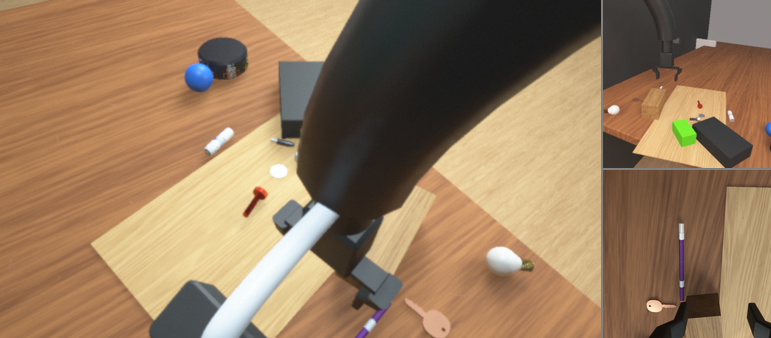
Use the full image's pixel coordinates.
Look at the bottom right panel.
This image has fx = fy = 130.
teleop check: sideways distance from claw to the pencil near (681, 260) (cm)? Tell me briefly. 5.1 cm left.
teleop check: sideways distance from claw to the block near (703, 316) (cm)? Tell me briefly. 1.6 cm left.
teleop check: sideways distance from claw to the key near (657, 305) (cm)? Tell me briefly. 10.0 cm left.
Along the tool's pointing axis, how far past the tip is the pencil near (681, 260) (cm)? Tell me briefly. About 6.9 cm, forward only.
Robot self-check: advance 11 cm in gripper direction; still short of the key near (657, 305)? no
what depth is the block near (703, 316) at
Answer in cm. Answer in a sentence. The depth is 18.6 cm.
